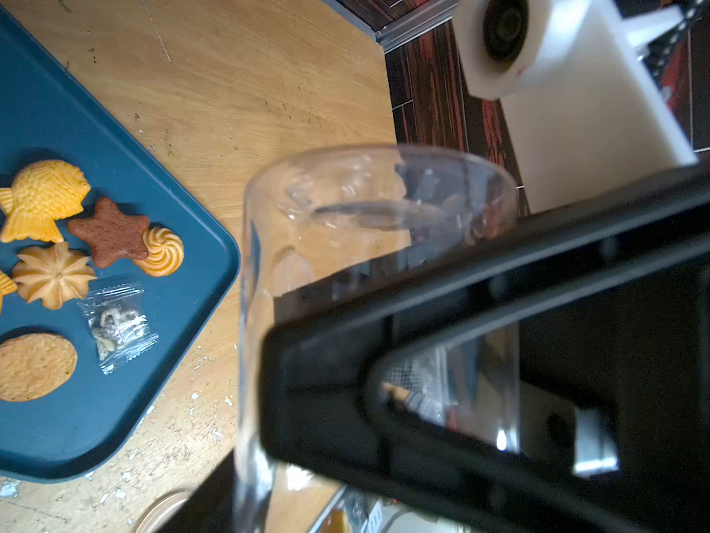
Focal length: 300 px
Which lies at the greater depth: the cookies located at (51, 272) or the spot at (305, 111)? spot at (305, 111)
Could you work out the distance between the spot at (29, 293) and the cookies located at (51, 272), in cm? 1.7
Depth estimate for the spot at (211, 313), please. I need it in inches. 12.3
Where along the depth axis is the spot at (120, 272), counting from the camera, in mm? 258
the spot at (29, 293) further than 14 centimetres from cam Yes.
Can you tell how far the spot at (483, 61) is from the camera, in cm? 9.0
